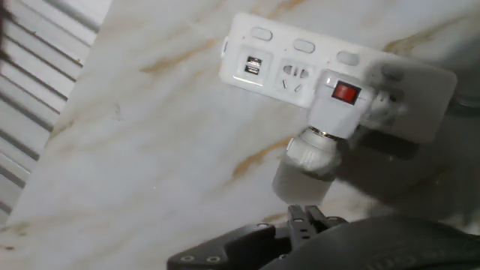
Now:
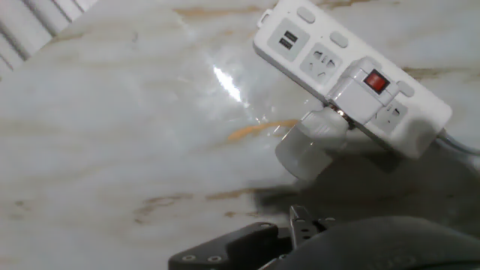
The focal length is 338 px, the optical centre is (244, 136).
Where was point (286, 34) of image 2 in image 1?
[249, 59]
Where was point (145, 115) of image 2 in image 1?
[153, 176]
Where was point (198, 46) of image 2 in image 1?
[175, 97]
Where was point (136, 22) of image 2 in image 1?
[114, 94]
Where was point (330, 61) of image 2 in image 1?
[302, 71]
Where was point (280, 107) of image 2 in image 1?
[273, 128]
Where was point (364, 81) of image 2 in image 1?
[333, 96]
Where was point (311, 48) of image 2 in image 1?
[278, 65]
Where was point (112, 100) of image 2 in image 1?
[119, 171]
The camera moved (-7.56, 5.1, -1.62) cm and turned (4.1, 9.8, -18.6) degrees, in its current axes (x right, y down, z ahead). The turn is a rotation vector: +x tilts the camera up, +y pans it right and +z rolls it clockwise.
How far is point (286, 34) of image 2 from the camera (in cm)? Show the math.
Same point in image 1: (249, 59)
Lens distortion: small
With the camera's turn undone = (249, 59) rotated by (-4.1, -9.8, 18.6) degrees = (213, 80)
Shift in x = 213 - 286 = -73 px
Pixels from centre = 213 - 244 = -31 px
Depth = (focal length * move right - pixels from centre * move ahead) / shift = (338 * (-7.56) - (-31) * (-1.62)) / (-73) = (-2555.28 - 50.22) / (-73) = -2605.5 / (-73) = 35.7 cm
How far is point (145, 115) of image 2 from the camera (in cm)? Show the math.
Same point in image 1: (153, 176)
Lens distortion: small
With the camera's turn undone = (153, 176) rotated by (-4.1, -9.8, 18.6) degrees = (74, 160)
Shift in x = 74 - 145 = -71 px
Pixels from centre = 74 - 244 = -170 px
Depth = (focal length * move right - pixels from centre * move ahead) / shift = (338 * (-7.56) - (-170) * (-1.62)) / (-71) = (-2555.28 - 275.4) / (-71) = -2830.68 / (-71) = 39.9 cm
